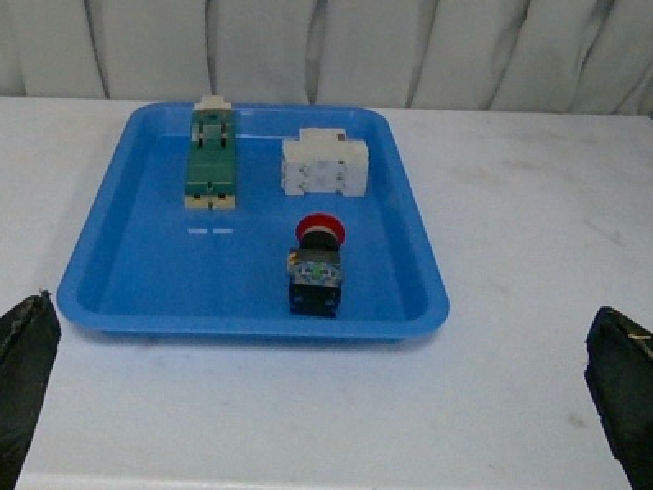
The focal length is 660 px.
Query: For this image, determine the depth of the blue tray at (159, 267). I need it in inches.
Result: Maybe 19.8 in.
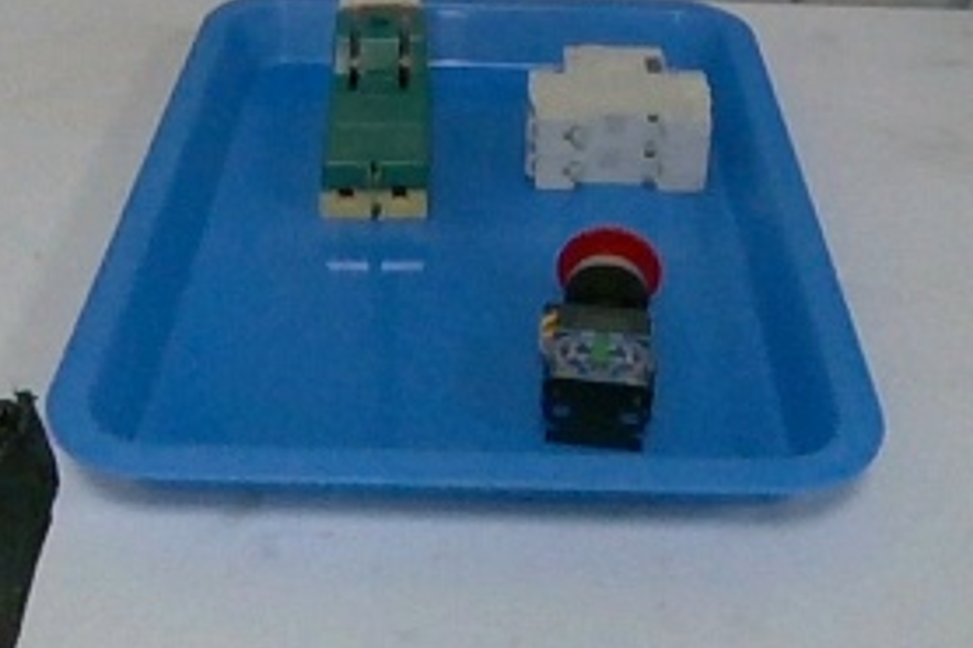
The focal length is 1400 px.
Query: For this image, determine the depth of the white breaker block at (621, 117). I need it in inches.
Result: Maybe 22.7 in.
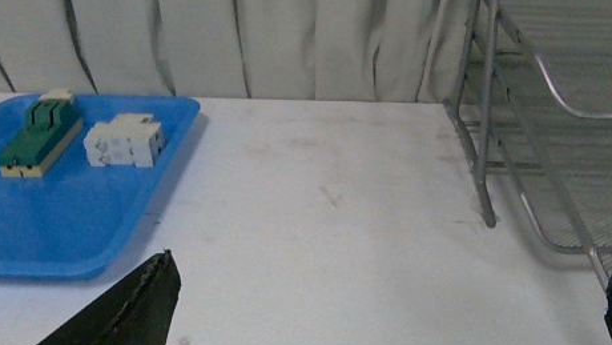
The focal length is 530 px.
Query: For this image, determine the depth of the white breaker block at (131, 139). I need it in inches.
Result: Maybe 23.2 in.
